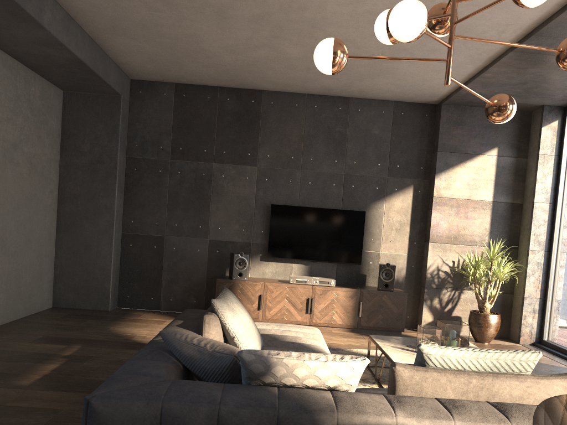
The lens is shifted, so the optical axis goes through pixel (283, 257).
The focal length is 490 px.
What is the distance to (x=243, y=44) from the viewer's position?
4.94 meters

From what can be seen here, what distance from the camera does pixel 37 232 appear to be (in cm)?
578

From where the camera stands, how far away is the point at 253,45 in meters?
4.95

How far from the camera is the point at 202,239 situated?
6.59 m

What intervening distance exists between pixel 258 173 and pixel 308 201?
2.53 ft

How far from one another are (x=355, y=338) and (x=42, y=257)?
154 inches

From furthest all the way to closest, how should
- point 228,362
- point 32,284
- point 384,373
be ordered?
point 32,284 → point 384,373 → point 228,362

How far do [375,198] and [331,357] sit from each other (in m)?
4.90

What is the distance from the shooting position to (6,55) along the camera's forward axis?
486cm

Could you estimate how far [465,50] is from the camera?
4.67m

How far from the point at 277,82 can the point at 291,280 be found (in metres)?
2.50

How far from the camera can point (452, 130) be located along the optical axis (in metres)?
6.38

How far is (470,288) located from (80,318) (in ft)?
16.2

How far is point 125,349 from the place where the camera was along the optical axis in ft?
14.9

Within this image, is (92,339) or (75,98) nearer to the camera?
(92,339)

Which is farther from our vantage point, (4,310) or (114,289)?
(114,289)

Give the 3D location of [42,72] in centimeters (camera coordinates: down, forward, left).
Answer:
(-205, 543, 267)

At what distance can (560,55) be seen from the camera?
8.84ft

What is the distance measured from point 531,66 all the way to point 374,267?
2985 millimetres

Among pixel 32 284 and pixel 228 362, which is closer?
pixel 228 362

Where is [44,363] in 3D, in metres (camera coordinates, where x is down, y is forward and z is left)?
(0.85, 3.94, 1.93)

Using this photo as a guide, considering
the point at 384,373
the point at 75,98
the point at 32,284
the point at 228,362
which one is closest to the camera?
the point at 228,362

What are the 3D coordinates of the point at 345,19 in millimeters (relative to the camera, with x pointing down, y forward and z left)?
(-2041, 4187, -533)
